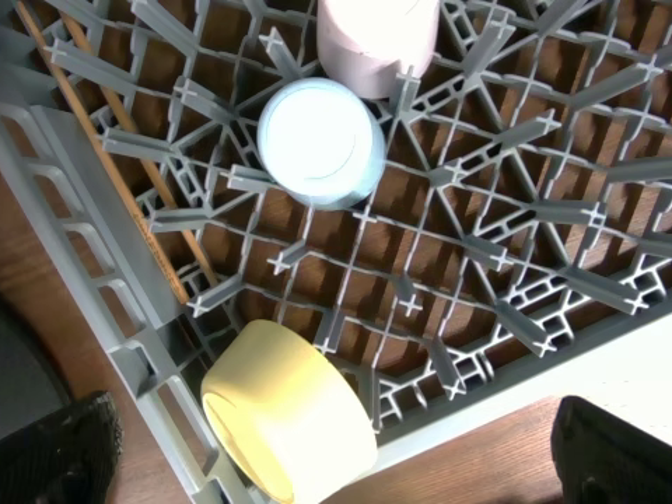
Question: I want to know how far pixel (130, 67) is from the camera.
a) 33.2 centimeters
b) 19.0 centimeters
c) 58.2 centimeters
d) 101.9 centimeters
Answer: a) 33.2 centimeters

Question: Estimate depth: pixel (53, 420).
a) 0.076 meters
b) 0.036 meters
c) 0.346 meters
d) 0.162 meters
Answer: a) 0.076 meters

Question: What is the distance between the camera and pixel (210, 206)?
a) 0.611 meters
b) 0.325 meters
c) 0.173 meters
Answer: b) 0.325 meters

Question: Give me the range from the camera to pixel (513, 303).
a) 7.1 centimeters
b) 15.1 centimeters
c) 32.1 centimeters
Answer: c) 32.1 centimeters

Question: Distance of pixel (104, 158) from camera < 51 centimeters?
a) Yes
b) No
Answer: a) Yes

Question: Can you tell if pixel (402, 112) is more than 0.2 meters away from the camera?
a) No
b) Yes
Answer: b) Yes

